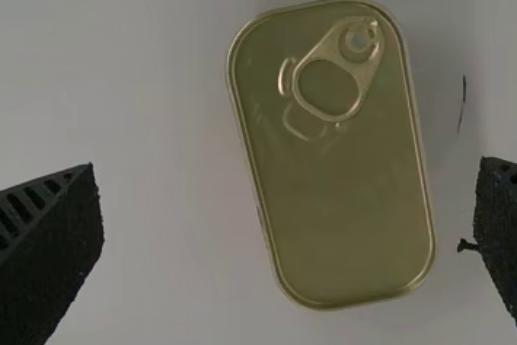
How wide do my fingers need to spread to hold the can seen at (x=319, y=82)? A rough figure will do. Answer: Somewhere near 6 centimeters.
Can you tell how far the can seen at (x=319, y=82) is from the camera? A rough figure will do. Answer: Close to 18 centimeters.
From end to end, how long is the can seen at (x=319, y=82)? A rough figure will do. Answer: Probably 10 centimeters.
